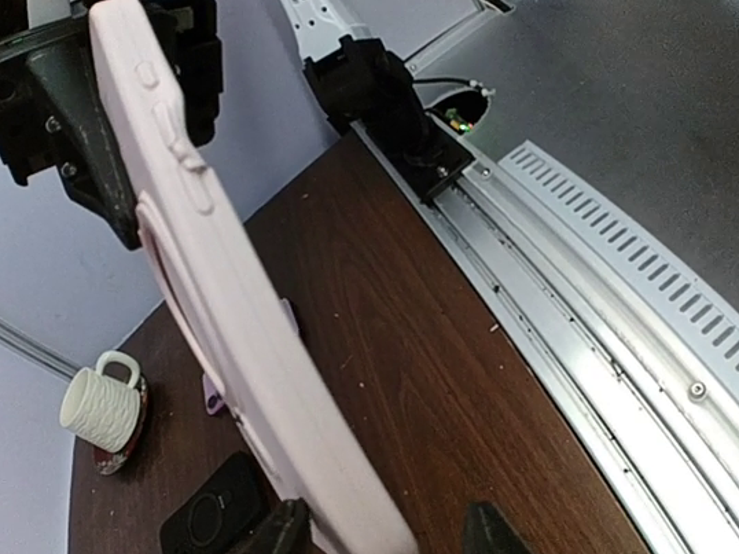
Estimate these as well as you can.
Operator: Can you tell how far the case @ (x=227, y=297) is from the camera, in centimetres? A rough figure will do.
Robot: 8 cm
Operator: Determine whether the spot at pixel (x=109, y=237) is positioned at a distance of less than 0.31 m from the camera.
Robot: no
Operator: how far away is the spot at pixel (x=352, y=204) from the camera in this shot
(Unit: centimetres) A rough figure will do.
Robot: 53 cm
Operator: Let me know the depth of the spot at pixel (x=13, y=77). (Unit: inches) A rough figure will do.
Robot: 5 in
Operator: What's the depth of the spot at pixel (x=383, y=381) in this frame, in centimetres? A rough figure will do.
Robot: 37 cm
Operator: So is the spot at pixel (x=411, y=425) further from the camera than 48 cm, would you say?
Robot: no
